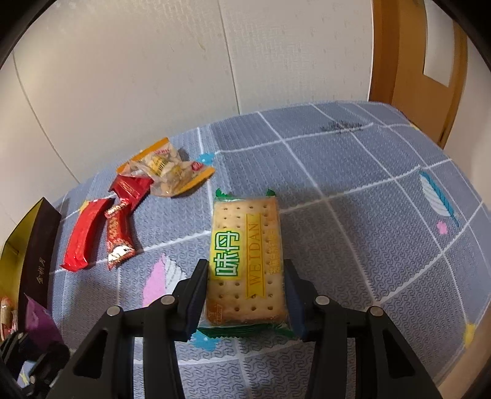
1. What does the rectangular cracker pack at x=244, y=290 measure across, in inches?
~2 inches
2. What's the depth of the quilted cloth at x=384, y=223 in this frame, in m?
~0.14 meters
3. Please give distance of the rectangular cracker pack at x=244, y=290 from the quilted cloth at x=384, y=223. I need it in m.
~0.14 meters
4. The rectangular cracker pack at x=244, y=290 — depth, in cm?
~10 centimeters
